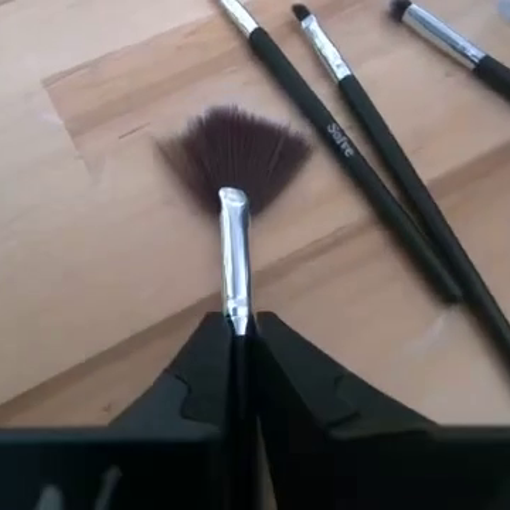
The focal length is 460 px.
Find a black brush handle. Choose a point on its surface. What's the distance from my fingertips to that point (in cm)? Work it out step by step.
Where the fingertips would meet: pixel (244, 339), depth ≈ 11.0 cm
Black brush handle: pixel (394, 218), depth ≈ 11.3 cm
Ahead = object depth − fingertip depth = 11.3 − 11.0 = 0.3 cm
Right of the fingertips ≈ 3.7 cm
Down from the fingertips ≈ -2.9 cm
Total distance = √(ahead² + right² + down²) = √(0.3² + 3.7² + (-2.9)²) = 4.7 cm
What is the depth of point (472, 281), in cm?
10.7
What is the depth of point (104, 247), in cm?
11.2
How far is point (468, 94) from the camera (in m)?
0.129
